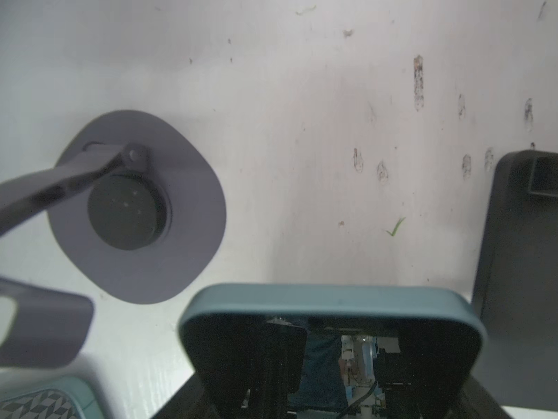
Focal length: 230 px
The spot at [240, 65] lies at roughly 118 mm from the camera.
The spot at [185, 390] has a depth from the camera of 70 mm.
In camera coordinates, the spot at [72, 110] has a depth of 134 mm.
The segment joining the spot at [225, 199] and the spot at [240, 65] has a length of 60 mm.
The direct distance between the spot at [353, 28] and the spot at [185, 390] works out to 145 mm.
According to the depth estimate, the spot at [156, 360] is 135 mm from the camera.
